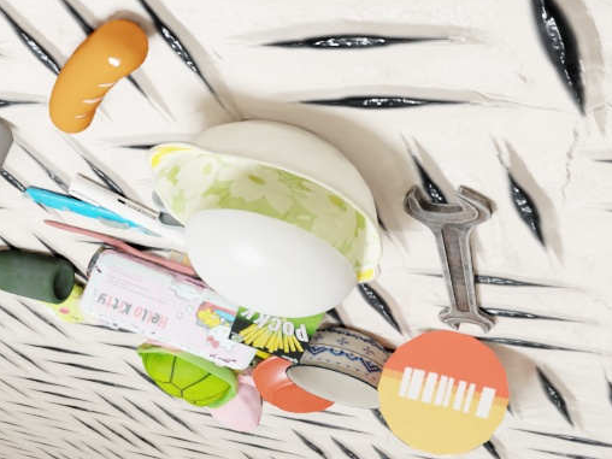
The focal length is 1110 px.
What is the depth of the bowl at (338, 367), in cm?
121.0
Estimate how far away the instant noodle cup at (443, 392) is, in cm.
113.9
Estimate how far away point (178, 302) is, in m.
1.179
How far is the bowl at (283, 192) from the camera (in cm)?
87.3
